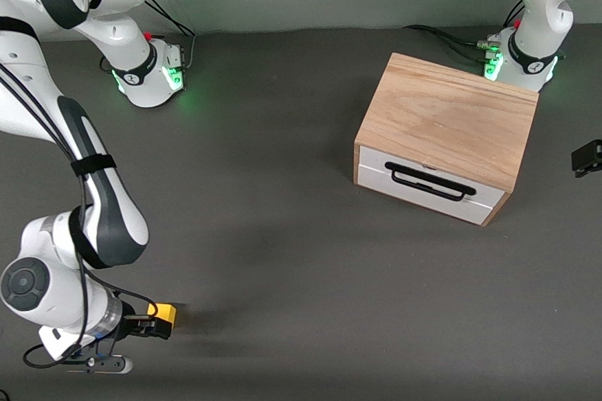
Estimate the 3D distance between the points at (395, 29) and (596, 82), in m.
0.578
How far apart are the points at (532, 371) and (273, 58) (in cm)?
105.6
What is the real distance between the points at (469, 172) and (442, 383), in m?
0.461
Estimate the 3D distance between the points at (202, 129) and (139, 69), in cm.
21.2
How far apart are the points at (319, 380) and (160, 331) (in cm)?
36.9
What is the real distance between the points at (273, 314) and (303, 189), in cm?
33.1
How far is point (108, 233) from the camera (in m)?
0.638
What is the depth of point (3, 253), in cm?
113.3
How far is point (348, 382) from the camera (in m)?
0.991
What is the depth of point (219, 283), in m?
1.084
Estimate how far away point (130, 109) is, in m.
1.264
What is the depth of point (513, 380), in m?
0.972
